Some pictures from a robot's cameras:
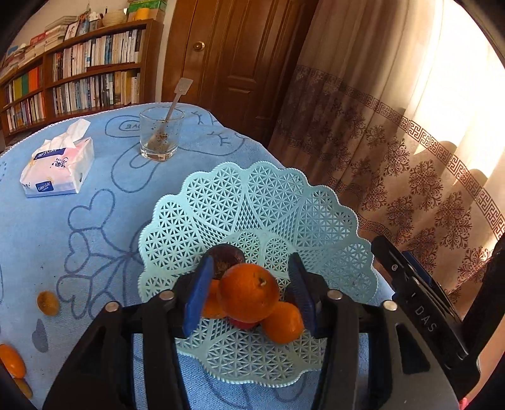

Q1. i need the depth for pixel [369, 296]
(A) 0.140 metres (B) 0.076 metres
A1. A

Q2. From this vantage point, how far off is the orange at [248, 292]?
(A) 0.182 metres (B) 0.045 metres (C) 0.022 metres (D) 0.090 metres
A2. D

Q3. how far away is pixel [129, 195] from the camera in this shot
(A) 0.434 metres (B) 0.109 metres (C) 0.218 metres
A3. C

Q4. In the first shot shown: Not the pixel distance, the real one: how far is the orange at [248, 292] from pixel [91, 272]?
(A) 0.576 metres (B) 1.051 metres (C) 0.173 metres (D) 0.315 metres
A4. C

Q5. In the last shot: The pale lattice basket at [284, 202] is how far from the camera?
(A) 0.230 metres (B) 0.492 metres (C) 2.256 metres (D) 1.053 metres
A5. A

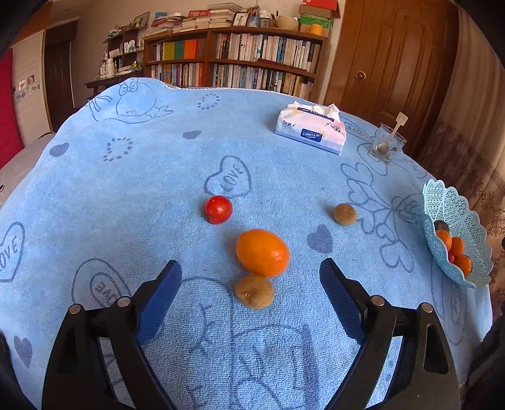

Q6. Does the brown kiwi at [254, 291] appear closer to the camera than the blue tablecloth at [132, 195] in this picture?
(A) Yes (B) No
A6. A

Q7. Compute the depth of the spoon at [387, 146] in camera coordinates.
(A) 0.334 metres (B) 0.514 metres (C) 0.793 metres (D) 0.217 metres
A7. A

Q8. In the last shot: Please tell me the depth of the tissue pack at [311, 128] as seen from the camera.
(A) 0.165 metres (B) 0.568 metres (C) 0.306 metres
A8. C

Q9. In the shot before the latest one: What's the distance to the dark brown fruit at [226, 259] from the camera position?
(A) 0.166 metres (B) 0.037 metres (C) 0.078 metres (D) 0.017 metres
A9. A

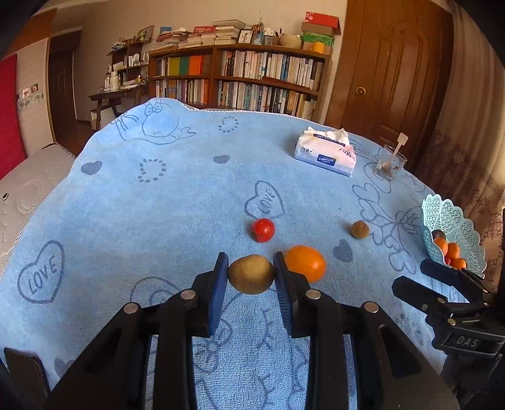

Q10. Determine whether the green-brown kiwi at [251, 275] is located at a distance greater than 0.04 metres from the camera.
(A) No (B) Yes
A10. B

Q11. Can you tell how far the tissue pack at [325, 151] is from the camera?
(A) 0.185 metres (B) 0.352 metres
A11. B

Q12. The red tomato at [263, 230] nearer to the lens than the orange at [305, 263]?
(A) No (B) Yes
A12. A

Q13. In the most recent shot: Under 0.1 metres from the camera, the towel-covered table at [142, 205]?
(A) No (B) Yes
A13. A

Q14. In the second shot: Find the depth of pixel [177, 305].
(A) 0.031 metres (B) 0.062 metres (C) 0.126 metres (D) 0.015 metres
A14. C

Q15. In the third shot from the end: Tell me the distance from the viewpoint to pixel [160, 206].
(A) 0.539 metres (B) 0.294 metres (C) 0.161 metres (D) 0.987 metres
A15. C

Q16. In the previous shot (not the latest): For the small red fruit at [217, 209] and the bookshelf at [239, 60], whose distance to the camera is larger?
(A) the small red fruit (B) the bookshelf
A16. B

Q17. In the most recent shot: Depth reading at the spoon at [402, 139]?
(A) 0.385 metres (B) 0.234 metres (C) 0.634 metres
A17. A

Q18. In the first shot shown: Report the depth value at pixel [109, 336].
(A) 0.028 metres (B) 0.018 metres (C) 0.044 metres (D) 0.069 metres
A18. C

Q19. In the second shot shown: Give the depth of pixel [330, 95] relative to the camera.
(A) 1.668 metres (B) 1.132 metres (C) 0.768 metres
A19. B

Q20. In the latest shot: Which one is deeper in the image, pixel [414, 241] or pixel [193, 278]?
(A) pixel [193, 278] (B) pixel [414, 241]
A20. B

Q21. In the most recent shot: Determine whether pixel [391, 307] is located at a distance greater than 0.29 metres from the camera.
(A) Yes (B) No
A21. B

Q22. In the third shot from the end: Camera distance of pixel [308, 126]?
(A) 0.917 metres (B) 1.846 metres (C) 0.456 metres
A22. A

